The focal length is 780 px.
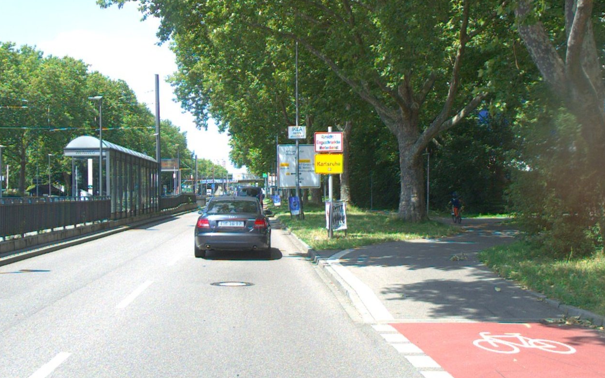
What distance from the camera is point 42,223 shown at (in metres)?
20.4

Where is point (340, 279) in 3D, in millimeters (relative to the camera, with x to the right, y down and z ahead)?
(646, 1481, 13360)

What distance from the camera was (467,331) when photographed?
29.5 ft

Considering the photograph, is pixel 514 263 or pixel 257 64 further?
pixel 257 64

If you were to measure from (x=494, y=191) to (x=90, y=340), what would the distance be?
5345 centimetres

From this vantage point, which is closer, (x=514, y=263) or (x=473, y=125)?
(x=514, y=263)

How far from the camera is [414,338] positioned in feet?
27.9

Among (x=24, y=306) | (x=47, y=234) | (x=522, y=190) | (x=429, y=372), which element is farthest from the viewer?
(x=47, y=234)

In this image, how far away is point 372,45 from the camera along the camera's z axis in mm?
28581

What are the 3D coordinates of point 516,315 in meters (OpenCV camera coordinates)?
(2.81, 1.59, 10.38)

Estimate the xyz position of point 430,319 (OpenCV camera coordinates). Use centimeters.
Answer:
(164, 161, 1013)

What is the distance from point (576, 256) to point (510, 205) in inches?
59.6

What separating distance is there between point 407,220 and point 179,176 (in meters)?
33.0

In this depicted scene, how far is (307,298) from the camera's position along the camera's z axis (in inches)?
466

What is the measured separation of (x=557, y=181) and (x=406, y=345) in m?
8.23

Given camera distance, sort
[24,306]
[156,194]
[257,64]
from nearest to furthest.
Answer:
[24,306]
[156,194]
[257,64]

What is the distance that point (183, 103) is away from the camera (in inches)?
2684

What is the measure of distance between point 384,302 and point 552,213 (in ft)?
17.7

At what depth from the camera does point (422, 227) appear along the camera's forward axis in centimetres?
3045

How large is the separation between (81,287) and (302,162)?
157 ft

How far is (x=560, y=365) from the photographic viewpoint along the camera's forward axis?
717 centimetres

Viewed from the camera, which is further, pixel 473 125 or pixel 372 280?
pixel 473 125

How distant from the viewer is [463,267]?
578 inches
